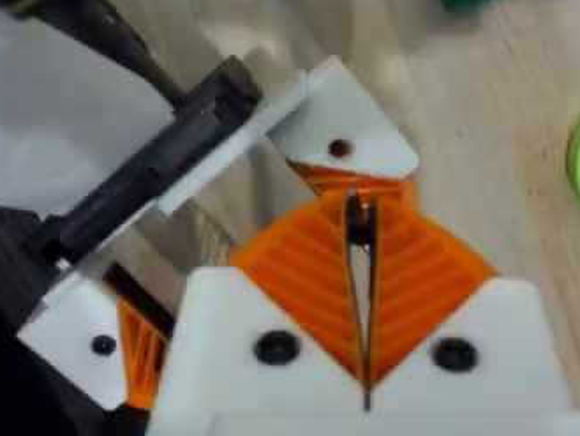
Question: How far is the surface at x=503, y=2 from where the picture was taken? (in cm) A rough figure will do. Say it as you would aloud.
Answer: Forty centimetres.

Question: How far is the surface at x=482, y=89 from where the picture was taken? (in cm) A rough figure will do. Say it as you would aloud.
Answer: Forty-two centimetres.

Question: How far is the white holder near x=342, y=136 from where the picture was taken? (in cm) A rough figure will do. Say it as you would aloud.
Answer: Twenty-five centimetres.

